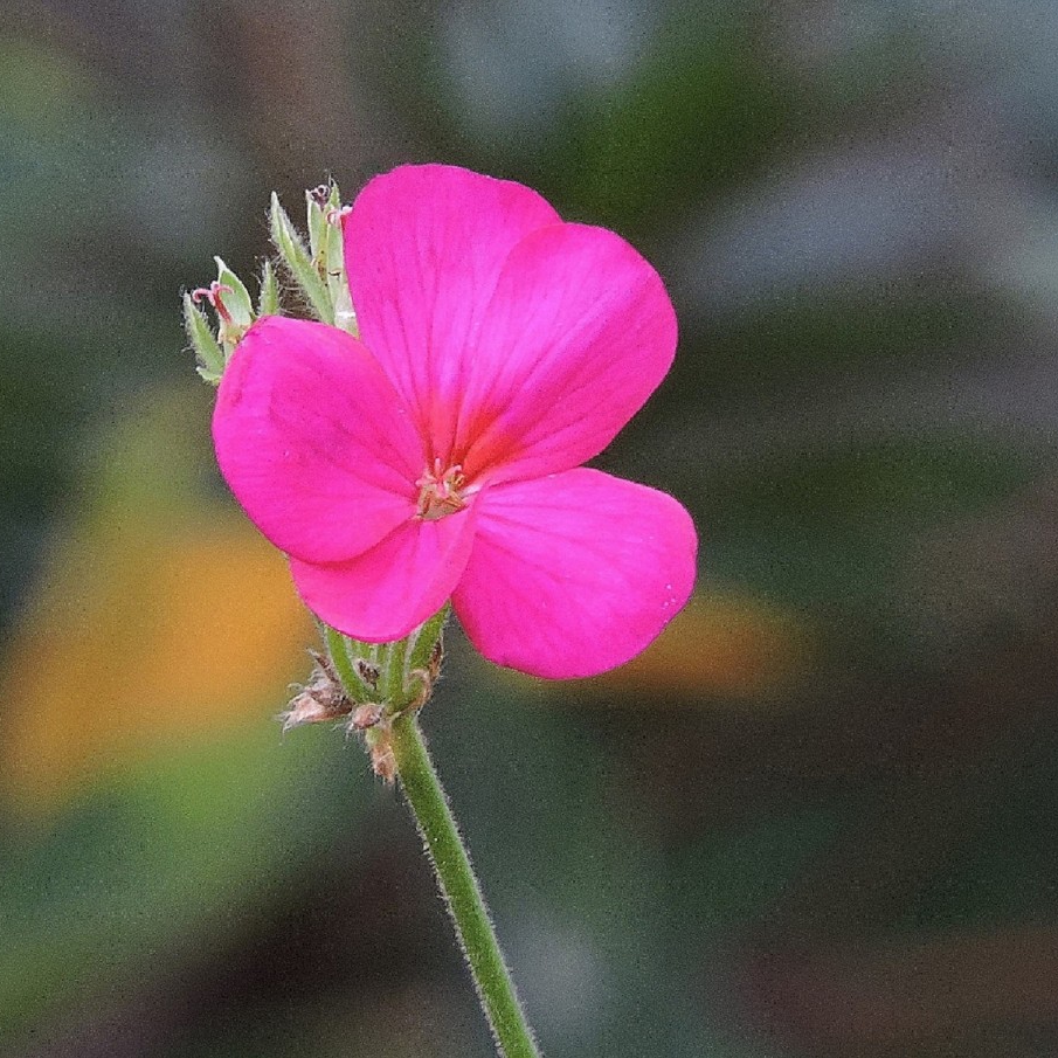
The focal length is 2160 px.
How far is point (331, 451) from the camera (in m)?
0.146
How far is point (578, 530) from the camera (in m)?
0.146
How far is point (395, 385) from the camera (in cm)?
15.1
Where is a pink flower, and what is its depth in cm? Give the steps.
Location: (468, 428)
Edges: (380, 179), (552, 673)
Apparent span = √((552 − 380)² + (673 − 179)²) = 523 px
Actual span ≈ 3.6 cm
Depth = focal length × actual span / apparent span = 2160 × 3.6 / 523 = 14.9 cm
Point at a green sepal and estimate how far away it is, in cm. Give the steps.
Location: (298, 262)
Edges: (271, 192), (331, 323)
Apparent span = √((331 − 271)² + (323 − 192)²) = 144 px
Actual span ≈ 1.1 cm
Depth = focal length × actual span / apparent span = 2160 × 1.1 / 144 = 16.5 cm
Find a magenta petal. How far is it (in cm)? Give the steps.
Location: (433, 274)
Edges: (430, 457), (450, 165)
Apparent span = √((450 − 430)² + (457 − 165)²) = 293 px
Actual span ≈ 2.0 cm
Depth = focal length × actual span / apparent span = 2160 × 2.0 / 293 = 14.7 cm
